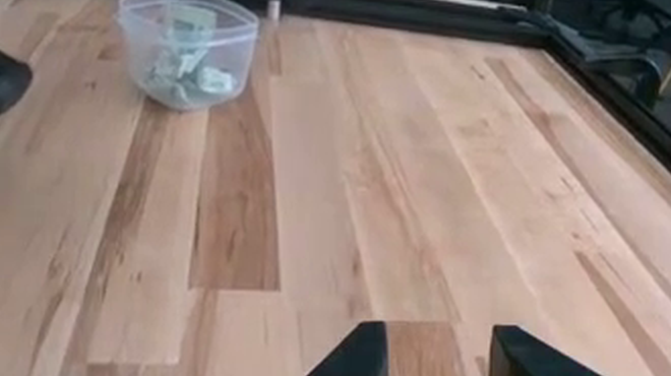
### If you stretched a string from the spot at pixel [350, 346] straight to the spot at pixel [157, 275], how long would it be (millimetres)? Reply in plain English.
239 mm or so.

### Camera-to-spot at pixel [350, 346] range (millimetres)? Reply in plain English.
97 mm, roughly.

### Does the gap between the lens and the spot at pixel [157, 275] exceed 140 mm?
yes

### What distance separates the spot at pixel [531, 25] from the camera (millimetres)? Reply in plain English.
Depth: 782 mm.

